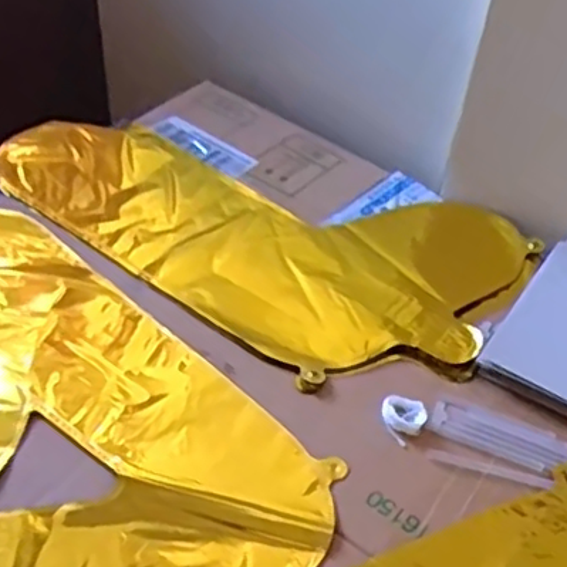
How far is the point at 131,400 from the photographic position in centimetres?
51.8

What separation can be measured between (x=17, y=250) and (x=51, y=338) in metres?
0.09

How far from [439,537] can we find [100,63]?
79.7 centimetres

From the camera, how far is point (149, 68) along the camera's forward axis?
113.3 centimetres

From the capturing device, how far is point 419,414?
52.3cm

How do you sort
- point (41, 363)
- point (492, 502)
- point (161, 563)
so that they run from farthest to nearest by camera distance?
point (41, 363) → point (492, 502) → point (161, 563)

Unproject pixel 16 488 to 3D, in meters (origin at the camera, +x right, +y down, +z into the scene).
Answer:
(-0.155, 0.119, 0.463)

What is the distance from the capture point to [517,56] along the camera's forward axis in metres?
0.62

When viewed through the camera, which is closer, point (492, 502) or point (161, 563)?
point (161, 563)

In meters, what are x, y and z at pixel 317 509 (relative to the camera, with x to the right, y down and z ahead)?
(0.020, 0.134, 0.469)

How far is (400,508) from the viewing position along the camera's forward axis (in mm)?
475

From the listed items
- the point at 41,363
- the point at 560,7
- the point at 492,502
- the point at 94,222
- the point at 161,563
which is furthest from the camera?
the point at 94,222

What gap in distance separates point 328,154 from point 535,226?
19.6 cm

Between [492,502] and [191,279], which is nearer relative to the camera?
[492,502]

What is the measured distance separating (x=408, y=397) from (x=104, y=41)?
2.315 feet

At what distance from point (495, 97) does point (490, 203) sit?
8.7cm

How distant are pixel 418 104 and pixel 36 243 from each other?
37.47 inches

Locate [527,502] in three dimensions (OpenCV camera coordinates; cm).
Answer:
(15.0, 13.4, 48.2)

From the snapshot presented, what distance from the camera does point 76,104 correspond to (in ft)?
3.41

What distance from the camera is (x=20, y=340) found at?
0.55m

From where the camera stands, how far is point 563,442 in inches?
20.57

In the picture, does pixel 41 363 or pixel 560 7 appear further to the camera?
pixel 560 7

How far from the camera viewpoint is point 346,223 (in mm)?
678
